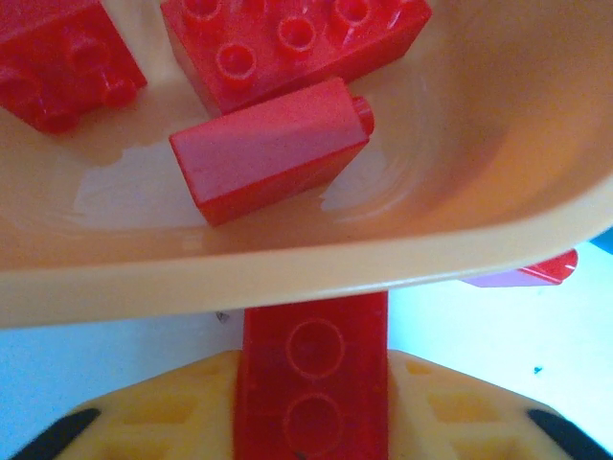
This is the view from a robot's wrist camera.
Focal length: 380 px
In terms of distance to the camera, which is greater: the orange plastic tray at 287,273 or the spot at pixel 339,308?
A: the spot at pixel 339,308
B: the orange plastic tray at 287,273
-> A
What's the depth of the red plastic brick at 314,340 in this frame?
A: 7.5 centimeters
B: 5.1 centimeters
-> A
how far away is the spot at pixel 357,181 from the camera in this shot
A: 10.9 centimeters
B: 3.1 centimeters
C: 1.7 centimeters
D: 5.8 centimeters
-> A
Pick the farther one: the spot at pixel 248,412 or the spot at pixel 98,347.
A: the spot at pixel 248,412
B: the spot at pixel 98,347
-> B
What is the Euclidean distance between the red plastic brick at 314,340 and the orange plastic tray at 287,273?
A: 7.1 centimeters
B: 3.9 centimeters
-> B
